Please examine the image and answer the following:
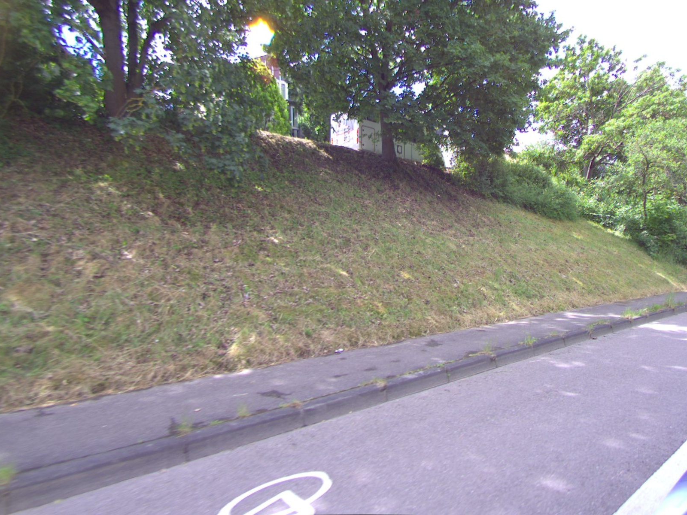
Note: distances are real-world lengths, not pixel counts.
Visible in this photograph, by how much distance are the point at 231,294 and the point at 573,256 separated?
12.2 m

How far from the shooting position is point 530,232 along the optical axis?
1532 cm

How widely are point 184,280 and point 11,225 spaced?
2612 millimetres

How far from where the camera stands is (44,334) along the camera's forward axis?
4577mm

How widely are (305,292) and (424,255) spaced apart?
13.9 ft

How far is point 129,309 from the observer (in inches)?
209

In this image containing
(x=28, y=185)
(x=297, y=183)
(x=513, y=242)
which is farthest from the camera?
(x=513, y=242)

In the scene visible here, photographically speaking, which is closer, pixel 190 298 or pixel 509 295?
pixel 190 298

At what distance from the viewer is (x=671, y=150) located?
20.4 meters

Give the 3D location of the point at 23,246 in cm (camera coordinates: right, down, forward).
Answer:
(-436, -15, 604)

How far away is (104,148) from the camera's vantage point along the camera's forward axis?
9746 millimetres

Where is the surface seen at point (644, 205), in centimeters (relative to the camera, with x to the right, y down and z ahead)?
(1551, -258, 2119)

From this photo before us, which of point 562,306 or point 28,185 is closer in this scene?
point 28,185

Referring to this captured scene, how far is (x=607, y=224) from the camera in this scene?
22748mm

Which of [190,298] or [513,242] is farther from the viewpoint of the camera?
[513,242]

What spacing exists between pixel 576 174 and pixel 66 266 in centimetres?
3011

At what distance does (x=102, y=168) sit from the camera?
895cm

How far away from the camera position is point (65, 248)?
6.26m

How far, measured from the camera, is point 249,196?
10.0m

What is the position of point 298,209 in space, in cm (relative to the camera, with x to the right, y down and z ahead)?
(-108, -112, 1041)

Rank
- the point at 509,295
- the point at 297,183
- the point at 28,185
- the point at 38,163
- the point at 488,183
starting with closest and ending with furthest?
1. the point at 28,185
2. the point at 38,163
3. the point at 509,295
4. the point at 297,183
5. the point at 488,183

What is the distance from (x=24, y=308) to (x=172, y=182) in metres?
5.02

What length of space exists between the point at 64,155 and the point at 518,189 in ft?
61.1
